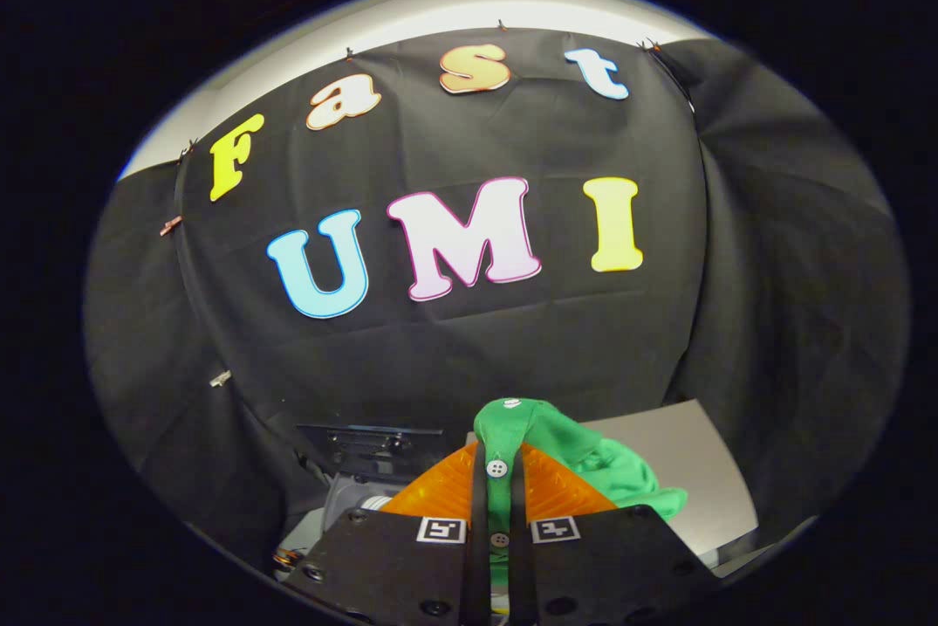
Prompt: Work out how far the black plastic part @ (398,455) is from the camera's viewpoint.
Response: 48.5 centimeters or so.

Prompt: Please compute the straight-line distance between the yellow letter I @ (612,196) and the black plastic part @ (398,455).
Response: I'd say 87.6 centimeters.

